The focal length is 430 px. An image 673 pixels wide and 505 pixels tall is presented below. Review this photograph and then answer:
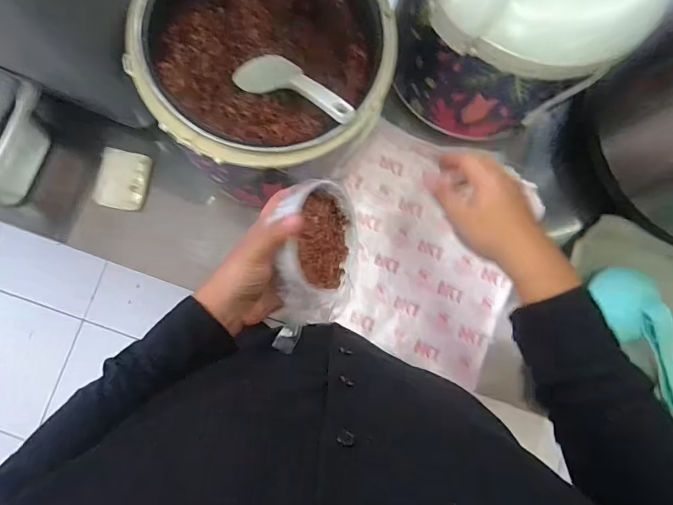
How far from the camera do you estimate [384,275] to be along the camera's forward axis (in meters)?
0.586

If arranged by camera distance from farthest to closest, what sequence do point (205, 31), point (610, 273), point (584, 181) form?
point (584, 181) → point (610, 273) → point (205, 31)

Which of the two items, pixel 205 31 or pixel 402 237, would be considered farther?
pixel 402 237

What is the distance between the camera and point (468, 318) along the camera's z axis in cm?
58.8

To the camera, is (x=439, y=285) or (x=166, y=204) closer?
(x=439, y=285)

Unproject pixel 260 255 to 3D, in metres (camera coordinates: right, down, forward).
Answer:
(-0.064, 0.003, 0.358)

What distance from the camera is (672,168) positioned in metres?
0.619

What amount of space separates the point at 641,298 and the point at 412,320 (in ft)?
0.891

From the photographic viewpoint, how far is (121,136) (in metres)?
0.637

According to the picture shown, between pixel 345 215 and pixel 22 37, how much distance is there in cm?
41.3

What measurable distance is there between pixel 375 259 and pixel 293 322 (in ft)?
0.723

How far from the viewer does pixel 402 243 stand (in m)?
0.597

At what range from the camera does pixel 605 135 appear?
59.1 centimetres

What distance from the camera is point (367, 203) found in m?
0.592

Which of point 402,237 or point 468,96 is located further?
point 402,237

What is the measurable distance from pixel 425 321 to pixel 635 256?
0.989ft

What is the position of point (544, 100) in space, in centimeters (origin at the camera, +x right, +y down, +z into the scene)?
(23.3, -17.1, 50.2)

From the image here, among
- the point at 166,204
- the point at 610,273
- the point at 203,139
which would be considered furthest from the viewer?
the point at 166,204

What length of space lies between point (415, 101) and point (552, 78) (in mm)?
175

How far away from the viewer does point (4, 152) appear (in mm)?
474

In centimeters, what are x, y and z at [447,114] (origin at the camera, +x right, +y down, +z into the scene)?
(13.7, -17.1, 54.3)

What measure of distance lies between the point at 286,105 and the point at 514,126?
0.982 feet

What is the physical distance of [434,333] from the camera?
0.584 metres
